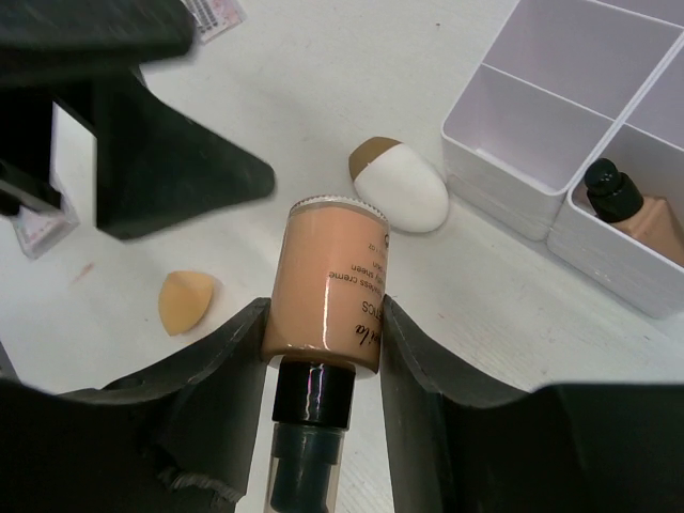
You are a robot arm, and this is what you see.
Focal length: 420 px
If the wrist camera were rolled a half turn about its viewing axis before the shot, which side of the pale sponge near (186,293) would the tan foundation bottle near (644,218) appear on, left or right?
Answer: left
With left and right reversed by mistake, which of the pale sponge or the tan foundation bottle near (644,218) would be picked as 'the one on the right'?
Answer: the pale sponge
